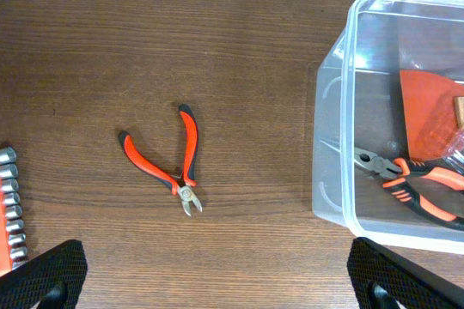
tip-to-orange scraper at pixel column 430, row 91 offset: right by 9.1 inches / up by 0.1 inches / forward by 9.1 inches
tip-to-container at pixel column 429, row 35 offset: right by 7.2 inches / up by 2.4 inches / forward by 7.6 inches
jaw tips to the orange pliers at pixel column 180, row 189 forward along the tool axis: 6.2 inches
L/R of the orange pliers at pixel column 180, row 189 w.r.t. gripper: left
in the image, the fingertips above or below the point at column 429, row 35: below
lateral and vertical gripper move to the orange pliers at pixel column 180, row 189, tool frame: left by 1.5 inches / down by 3.0 inches
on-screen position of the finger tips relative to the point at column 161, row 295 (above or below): above
